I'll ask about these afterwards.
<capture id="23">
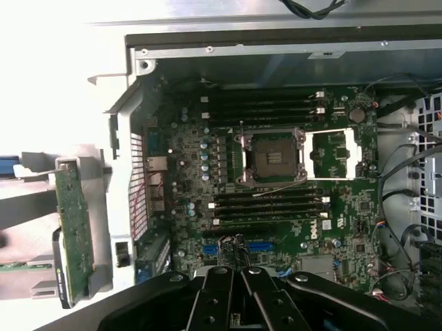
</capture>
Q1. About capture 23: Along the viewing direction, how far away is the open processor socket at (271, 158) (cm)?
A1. 35.9 cm.

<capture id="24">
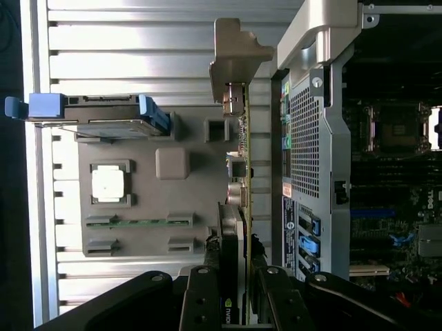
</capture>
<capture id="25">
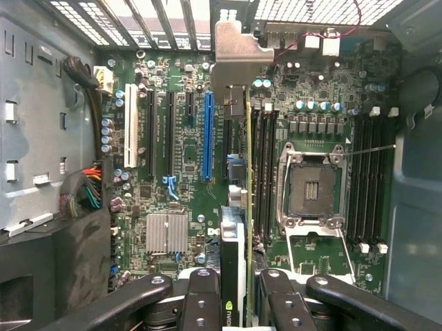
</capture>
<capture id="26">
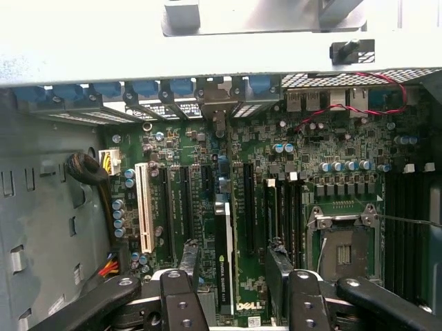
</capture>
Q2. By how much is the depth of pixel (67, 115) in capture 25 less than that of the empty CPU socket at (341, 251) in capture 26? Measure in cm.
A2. 3.9 cm.

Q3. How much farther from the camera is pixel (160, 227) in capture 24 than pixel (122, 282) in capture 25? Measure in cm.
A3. 8.8 cm.

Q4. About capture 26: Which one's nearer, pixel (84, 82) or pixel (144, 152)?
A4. Pixel (84, 82).

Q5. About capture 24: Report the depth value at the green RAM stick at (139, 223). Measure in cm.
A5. 36.9 cm.

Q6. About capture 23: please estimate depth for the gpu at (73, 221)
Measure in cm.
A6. 31.2 cm.

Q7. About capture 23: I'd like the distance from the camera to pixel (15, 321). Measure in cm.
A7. 37.4 cm.

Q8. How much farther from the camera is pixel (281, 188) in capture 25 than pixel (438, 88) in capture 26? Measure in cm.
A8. 9.0 cm.

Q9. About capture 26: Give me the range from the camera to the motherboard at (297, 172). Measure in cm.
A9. 25.6 cm.

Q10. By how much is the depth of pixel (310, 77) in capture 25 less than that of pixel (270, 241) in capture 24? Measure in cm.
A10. 10.1 cm.

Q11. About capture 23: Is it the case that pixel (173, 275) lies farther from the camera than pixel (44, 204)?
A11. No.

